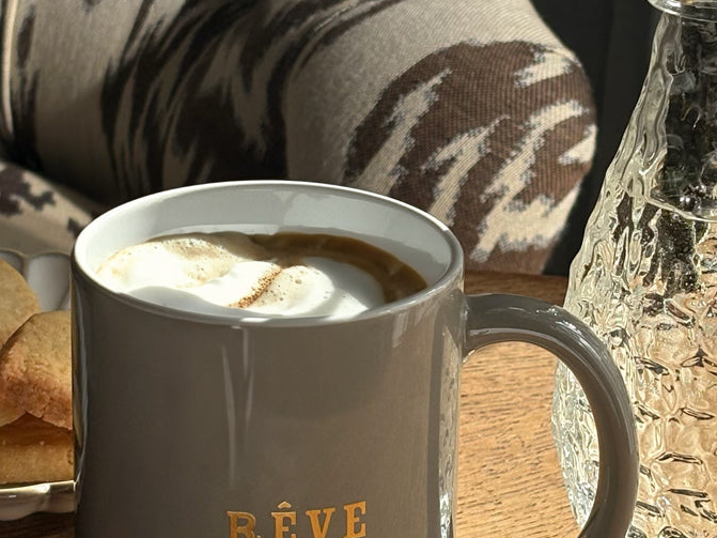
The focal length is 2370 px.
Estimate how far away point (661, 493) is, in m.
0.54
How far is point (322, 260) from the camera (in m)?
0.51
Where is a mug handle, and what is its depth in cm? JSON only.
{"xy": [613, 465], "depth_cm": 50.1}
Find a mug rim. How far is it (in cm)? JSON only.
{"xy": [269, 184], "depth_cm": 52.7}
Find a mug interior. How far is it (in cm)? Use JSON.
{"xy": [277, 218], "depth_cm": 52.8}
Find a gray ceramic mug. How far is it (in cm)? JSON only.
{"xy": [298, 485], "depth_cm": 47.2}
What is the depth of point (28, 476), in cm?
56.3
